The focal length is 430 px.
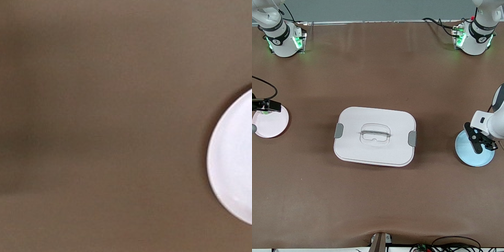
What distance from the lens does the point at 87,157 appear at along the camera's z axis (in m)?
0.493

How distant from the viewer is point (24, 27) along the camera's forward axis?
17.72 inches

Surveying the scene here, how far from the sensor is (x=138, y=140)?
48.2 cm

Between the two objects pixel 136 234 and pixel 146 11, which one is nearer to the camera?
pixel 146 11

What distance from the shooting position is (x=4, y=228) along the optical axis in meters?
0.532

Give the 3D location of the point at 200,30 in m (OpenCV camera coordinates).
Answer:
(0.077, -0.098, 0.439)

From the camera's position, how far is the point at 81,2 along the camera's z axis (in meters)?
0.438

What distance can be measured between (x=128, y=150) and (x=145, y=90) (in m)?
0.073

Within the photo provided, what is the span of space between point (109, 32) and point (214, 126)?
15.3 cm

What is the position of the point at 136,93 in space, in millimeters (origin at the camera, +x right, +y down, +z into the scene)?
(11, -35, 465)

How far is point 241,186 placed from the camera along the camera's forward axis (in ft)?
1.598

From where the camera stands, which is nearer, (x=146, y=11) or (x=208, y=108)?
(x=146, y=11)

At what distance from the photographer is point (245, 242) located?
515 mm

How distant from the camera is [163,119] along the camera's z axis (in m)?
0.472

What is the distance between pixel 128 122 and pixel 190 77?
8.3cm

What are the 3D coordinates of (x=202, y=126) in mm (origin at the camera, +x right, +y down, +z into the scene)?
(85, 1, 472)

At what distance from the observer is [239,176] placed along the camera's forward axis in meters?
0.484

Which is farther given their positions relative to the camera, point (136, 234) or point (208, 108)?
point (136, 234)

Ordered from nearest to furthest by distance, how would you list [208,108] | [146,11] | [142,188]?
[146,11] → [208,108] → [142,188]

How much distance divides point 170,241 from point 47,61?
262mm

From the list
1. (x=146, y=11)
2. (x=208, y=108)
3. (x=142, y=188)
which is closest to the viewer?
(x=146, y=11)

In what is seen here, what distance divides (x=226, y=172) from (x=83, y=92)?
7.25 inches

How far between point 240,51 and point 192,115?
0.085m
